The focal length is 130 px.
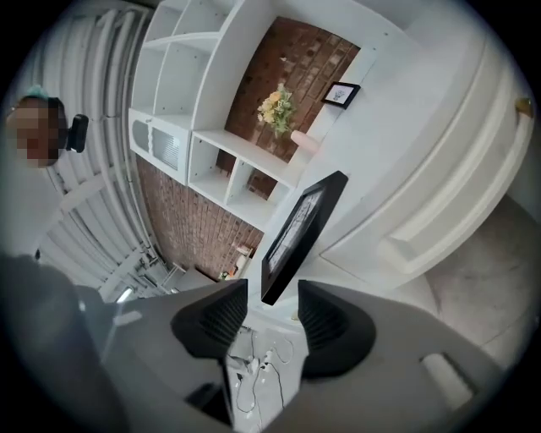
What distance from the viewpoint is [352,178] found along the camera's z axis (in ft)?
0.394

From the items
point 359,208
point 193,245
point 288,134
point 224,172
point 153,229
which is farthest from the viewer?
point 153,229

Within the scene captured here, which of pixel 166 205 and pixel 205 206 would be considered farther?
pixel 166 205

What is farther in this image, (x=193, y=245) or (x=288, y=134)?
(x=193, y=245)

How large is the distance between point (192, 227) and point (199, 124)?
1243 millimetres

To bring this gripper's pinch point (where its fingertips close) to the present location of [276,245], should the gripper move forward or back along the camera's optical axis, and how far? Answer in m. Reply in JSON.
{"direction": "forward", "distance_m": 0.091}

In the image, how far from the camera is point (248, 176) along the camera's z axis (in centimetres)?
70.8

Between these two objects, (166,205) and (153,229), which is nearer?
(166,205)

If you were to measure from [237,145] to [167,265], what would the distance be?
413.6 centimetres

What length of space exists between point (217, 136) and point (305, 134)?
37.9 centimetres

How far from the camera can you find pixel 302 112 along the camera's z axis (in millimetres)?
523

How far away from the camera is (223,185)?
702mm

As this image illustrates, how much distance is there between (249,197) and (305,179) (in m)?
0.433

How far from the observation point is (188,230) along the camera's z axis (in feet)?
4.742

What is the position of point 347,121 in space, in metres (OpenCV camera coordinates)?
(0.194, -0.247, 0.253)

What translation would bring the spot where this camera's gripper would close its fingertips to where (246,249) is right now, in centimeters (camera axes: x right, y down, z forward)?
(-22.8, 24.4, 106.5)

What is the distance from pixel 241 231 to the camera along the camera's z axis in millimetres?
1156

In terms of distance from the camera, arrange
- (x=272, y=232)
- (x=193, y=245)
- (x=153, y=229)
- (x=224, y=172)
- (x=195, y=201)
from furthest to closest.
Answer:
(x=153, y=229), (x=193, y=245), (x=195, y=201), (x=224, y=172), (x=272, y=232)

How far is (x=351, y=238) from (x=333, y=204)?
3.8 cm

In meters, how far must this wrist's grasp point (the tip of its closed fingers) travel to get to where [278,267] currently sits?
0.035

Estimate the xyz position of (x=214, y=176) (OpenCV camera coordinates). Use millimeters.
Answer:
(-348, -253, 722)

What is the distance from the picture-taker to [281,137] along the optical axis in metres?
0.628

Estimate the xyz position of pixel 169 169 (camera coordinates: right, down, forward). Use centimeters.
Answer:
(-55.8, -26.4, 56.6)

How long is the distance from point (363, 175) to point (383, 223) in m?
0.049

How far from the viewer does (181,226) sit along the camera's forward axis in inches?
56.94

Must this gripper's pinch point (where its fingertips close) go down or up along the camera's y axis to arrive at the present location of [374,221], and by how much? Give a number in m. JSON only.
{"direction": "up", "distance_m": 0.049}

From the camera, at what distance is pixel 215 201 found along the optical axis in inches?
24.29
